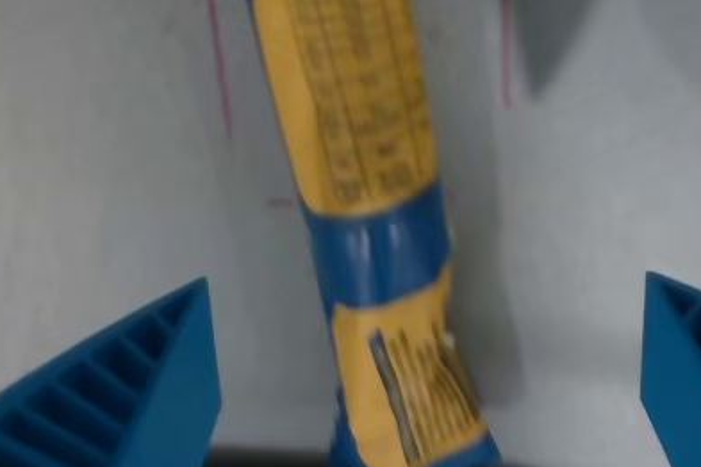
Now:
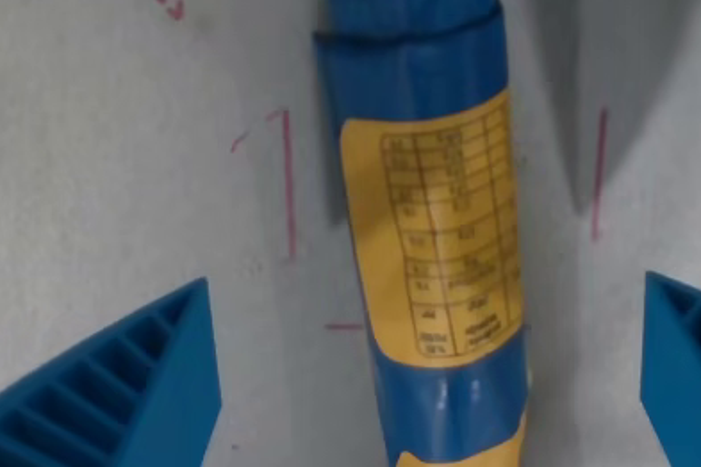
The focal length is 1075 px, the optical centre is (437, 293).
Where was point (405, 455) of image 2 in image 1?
[338, 306]
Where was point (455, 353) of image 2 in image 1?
[370, 199]
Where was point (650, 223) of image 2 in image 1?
[557, 87]
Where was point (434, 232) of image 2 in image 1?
[339, 81]
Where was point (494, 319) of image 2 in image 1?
[405, 166]
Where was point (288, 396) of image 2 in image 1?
[234, 273]
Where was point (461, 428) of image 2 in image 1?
[383, 274]
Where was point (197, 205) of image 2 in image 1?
[136, 89]
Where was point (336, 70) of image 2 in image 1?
out of view
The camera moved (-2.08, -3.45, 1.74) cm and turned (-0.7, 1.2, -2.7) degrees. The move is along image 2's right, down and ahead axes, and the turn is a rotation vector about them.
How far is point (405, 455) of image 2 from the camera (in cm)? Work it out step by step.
Same point in image 1: (338, 306)
Lens distortion: small
With the camera's turn undone = (338, 306) rotated by (0.7, -1.2, 2.7) degrees = (315, 288)
Shift in y = 288 - 455 = -167 px
Pixels from centre = 288 - 293 = -5 px
Depth = (focal length · move down - pixels from centre · move ahead) / shift = (1075 · (-3.45) - (-5) · 1.74) / (-167) = (-3708.75 - (-8.7)) / (-167) = -3700.05 / (-167) = 22.2 cm
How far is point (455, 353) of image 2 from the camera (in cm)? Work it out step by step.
Same point in image 1: (370, 199)
Lens distortion: small
With the camera's turn undone = (370, 199) rotated by (0.7, -1.2, 2.7) degrees = (352, 182)
Shift in y = 182 - 353 = -171 px
Pixels from centre = 182 - 293 = -111 px
Depth = (focal length · move down - pixels from centre · move ahead) / shift = (1075 · (-3.45) - (-111) · 1.74) / (-171) = (-3708.75 - (-193.14)) / (-171) = -3515.61 / (-171) = 20.6 cm
